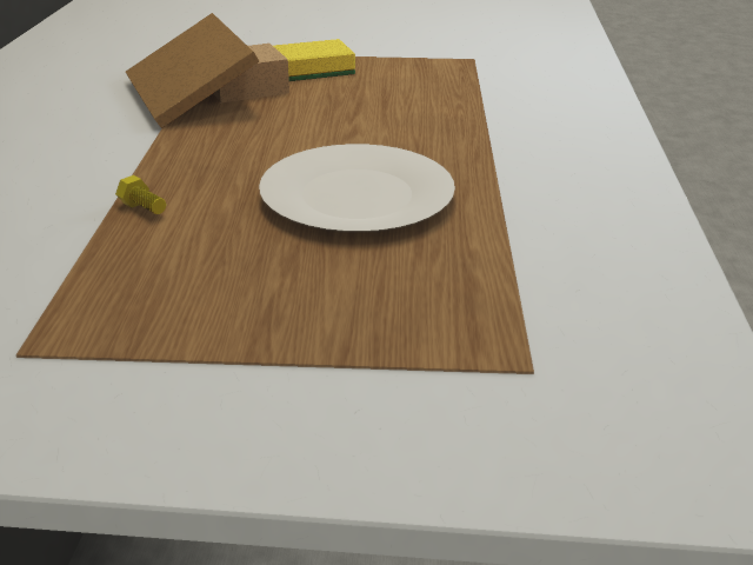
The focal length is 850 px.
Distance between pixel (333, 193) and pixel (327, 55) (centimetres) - 34.3 cm
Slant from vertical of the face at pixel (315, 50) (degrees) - 89 deg
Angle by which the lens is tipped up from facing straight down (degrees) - 57 deg
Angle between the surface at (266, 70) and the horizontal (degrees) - 90 deg
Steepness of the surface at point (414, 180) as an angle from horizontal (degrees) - 22 deg
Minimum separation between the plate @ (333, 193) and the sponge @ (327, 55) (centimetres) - 24.1 cm
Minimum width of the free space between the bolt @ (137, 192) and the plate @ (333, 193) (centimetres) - 8.6 cm
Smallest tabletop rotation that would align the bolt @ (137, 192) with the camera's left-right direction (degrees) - 43 deg
